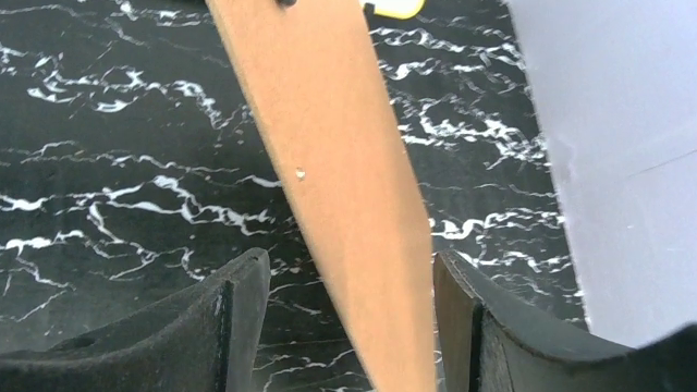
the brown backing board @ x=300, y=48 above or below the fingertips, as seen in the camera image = above
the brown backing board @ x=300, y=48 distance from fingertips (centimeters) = 8.8
